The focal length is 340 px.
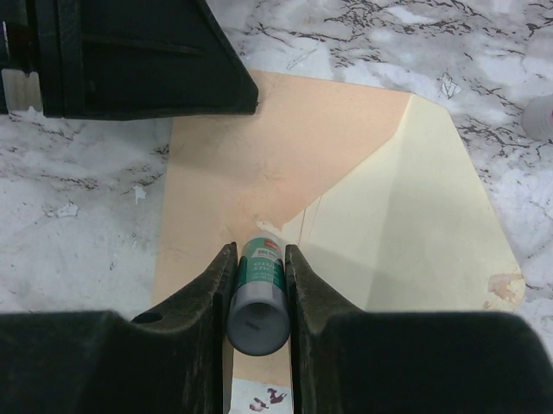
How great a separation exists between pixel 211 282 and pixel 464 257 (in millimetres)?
132

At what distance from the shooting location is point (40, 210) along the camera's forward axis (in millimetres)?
182

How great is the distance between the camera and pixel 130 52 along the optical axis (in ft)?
0.364

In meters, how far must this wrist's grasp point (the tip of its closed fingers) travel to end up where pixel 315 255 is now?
0.035

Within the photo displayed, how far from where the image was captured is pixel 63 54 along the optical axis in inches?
3.41

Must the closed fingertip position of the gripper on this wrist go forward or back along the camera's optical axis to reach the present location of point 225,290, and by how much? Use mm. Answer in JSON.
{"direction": "back", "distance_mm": 47}

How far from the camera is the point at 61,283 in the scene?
18.7cm

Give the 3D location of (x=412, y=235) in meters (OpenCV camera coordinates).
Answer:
(0.067, 0.013, 0.169)

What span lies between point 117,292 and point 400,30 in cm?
19.7

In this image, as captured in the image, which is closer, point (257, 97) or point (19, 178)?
point (257, 97)

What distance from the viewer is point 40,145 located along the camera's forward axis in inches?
6.95

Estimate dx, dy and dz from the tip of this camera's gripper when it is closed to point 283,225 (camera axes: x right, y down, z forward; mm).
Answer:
(8, -11, 24)

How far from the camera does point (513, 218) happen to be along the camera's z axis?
16.4cm

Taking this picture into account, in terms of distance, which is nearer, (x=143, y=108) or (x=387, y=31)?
(x=143, y=108)

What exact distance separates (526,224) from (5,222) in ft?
0.895

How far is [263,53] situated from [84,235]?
0.134 meters

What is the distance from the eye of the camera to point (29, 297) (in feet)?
0.622

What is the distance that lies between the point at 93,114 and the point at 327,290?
0.086 meters

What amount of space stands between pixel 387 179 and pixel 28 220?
0.631 feet

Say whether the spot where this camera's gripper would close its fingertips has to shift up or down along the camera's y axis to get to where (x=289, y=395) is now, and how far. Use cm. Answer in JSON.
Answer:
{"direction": "down", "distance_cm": 8.4}

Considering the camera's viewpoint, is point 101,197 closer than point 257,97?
No

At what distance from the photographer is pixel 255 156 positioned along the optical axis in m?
0.169

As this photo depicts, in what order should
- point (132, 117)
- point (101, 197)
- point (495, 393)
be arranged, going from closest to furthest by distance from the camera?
point (495, 393)
point (132, 117)
point (101, 197)

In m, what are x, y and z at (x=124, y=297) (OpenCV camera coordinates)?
(-0.085, 0.048, 0.185)

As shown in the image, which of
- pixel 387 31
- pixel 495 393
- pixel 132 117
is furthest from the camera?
pixel 387 31

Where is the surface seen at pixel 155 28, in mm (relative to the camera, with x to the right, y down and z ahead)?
(-42, -61, 114)

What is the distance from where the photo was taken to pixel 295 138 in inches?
6.54
